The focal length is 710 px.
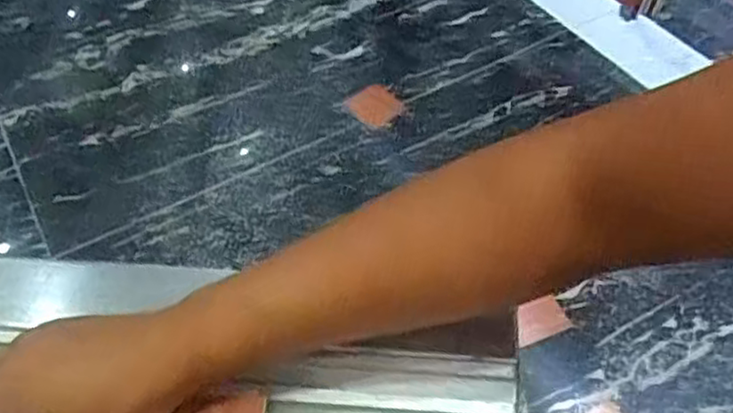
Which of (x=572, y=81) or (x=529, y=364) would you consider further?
(x=572, y=81)

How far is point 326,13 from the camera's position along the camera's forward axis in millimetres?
1076

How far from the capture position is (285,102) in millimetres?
977

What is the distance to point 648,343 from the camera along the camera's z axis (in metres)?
0.728

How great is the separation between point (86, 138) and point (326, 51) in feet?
1.148

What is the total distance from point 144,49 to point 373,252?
2.549ft

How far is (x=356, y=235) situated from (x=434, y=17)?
760 mm

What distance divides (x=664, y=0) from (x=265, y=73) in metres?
0.588

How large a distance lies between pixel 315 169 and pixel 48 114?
1.237ft

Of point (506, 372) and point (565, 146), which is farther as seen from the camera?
point (506, 372)

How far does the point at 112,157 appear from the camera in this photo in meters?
0.917

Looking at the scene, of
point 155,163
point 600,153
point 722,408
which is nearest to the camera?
point 600,153

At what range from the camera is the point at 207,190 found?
0.876 meters

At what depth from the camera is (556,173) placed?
344 mm

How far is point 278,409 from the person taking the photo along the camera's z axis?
413 millimetres

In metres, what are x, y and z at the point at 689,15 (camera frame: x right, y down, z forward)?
(0.474, -0.280, 1.020)

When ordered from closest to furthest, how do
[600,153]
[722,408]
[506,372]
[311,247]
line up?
[600,153] → [311,247] → [506,372] → [722,408]

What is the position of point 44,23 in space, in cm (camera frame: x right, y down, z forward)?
(-49.3, -28.0, 108.7)

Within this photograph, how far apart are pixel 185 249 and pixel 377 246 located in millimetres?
504

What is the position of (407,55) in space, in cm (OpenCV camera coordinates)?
(5.9, -21.5, 100.2)

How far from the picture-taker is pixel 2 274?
0.482 metres

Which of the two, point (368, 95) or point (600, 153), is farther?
point (368, 95)

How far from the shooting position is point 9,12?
43.78 inches
